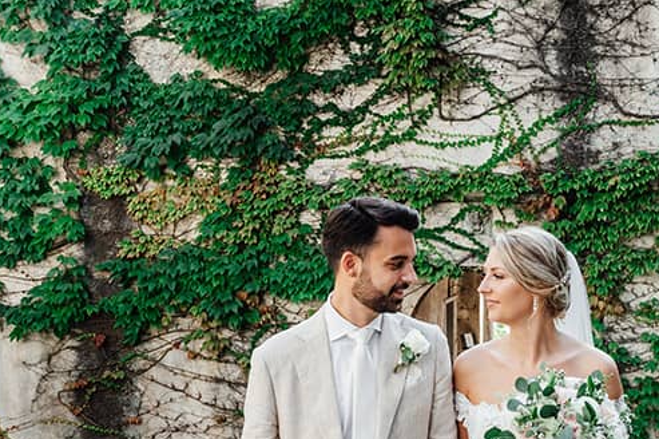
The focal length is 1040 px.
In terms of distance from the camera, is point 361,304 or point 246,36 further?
point 246,36

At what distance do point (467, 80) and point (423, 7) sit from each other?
2.48 feet

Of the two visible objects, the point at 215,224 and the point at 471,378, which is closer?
the point at 471,378

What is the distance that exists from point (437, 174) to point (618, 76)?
5.92 feet

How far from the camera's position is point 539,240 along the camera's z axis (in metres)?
3.72

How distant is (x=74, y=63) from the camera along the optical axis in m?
9.77

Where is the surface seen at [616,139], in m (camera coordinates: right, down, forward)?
(2.49, -0.69, 8.74)

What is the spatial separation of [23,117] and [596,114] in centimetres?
511

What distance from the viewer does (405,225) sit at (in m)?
3.32

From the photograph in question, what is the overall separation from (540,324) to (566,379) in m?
0.27

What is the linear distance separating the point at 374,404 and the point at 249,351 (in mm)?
5973

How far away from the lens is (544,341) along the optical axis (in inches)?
150

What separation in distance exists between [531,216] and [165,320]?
335 centimetres

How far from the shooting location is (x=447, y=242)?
904 centimetres

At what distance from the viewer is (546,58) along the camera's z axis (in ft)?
29.3

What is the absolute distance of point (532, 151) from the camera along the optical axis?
8918 millimetres

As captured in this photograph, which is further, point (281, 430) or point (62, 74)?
point (62, 74)

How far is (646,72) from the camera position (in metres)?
8.69

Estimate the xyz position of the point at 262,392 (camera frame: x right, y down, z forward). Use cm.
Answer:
(-20, 54, 335)

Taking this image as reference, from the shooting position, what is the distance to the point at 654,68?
28.5 ft

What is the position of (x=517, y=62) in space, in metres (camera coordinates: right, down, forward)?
(1.66, -1.39, 8.98)
